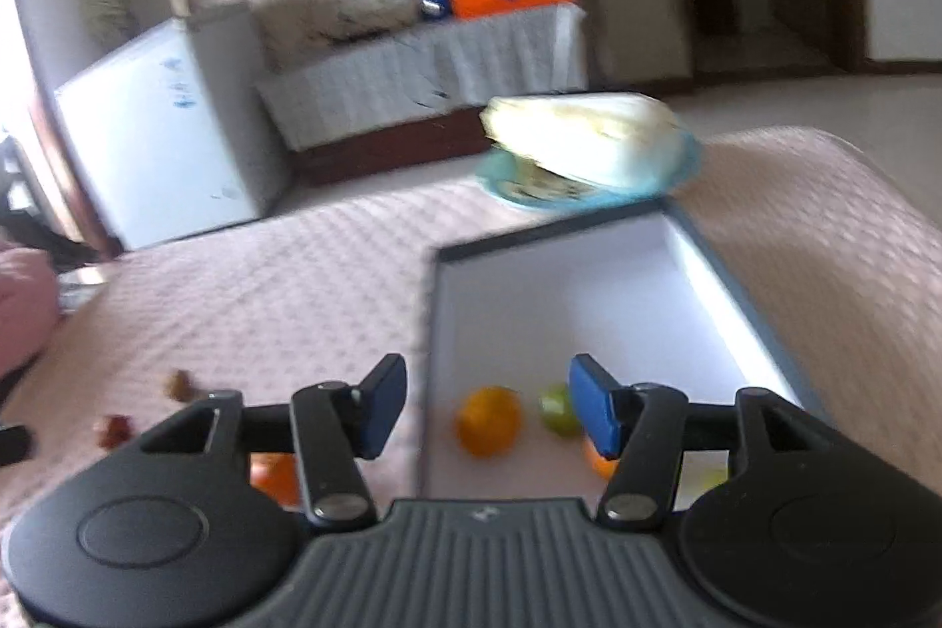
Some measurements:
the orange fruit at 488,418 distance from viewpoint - 22.4 centimetres
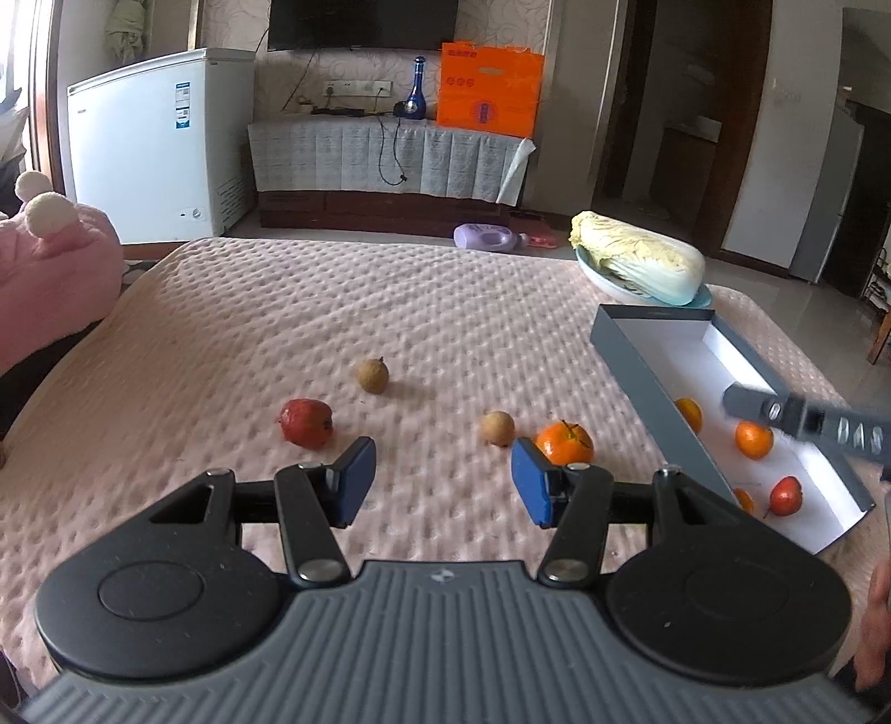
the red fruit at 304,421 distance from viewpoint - 25.3 centimetres
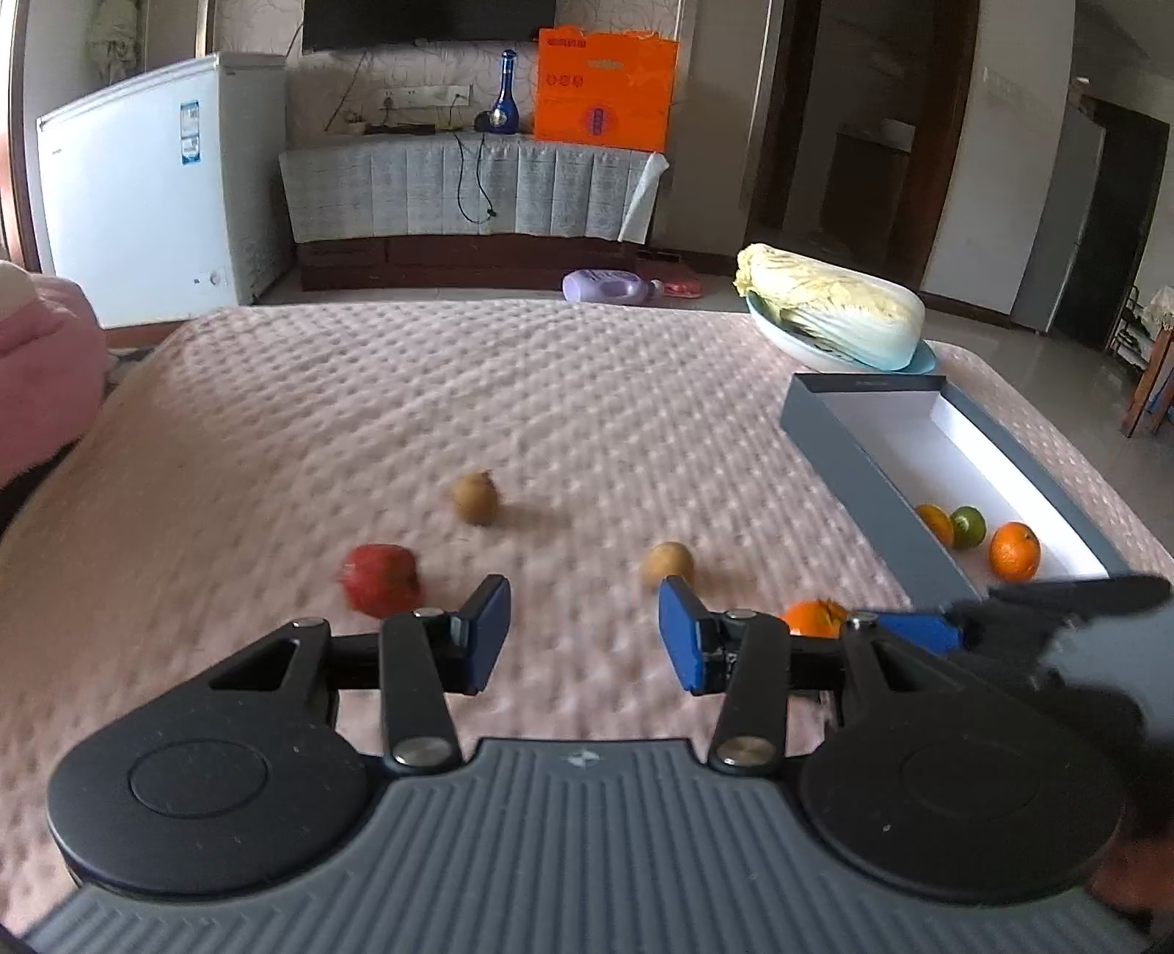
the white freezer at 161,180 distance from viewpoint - 110.7 centimetres
